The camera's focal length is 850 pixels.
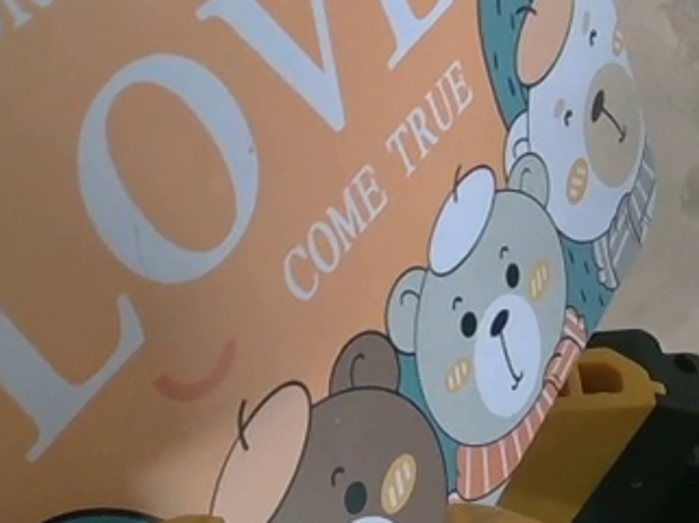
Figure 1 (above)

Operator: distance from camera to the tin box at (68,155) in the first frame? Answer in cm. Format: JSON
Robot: {"value_cm": 8.1}
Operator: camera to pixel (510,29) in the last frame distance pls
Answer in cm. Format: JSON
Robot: {"value_cm": 13.4}
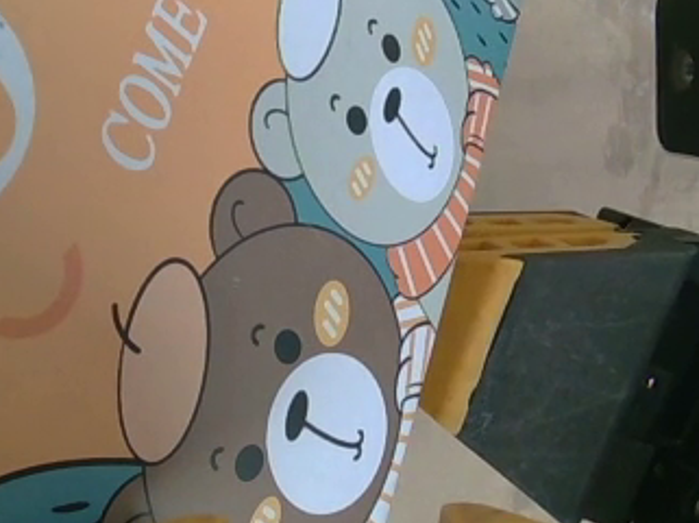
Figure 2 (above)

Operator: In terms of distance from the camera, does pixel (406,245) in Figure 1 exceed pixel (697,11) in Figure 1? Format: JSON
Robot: {"value": false}
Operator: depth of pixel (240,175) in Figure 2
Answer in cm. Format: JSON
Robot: {"value_cm": 10.1}
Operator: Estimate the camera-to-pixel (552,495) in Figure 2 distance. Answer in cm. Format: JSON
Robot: {"value_cm": 17.4}
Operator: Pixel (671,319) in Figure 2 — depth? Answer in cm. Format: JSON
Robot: {"value_cm": 17.3}
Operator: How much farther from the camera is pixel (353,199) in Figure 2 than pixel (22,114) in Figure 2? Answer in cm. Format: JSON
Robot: {"value_cm": 4.1}
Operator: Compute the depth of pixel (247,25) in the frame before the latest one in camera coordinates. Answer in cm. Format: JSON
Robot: {"value_cm": 9.5}
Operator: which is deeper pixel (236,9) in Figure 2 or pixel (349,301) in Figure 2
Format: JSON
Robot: {"value": "pixel (349,301) in Figure 2"}
